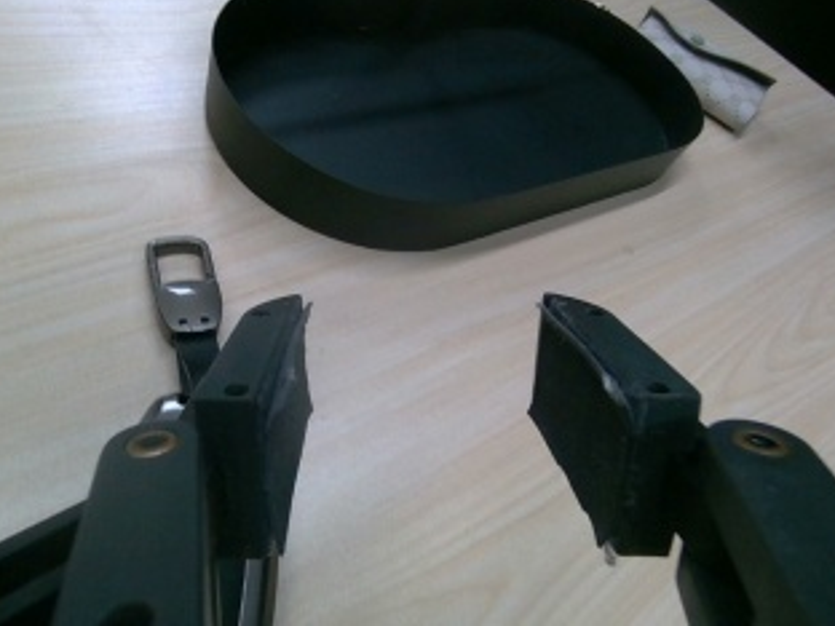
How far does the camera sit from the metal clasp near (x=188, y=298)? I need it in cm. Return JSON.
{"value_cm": 18.6}
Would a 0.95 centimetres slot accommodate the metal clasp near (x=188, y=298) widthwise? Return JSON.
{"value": false}
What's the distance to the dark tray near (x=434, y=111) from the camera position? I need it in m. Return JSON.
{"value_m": 0.301}
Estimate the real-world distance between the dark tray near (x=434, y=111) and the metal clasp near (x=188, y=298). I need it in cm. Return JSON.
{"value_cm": 17.7}
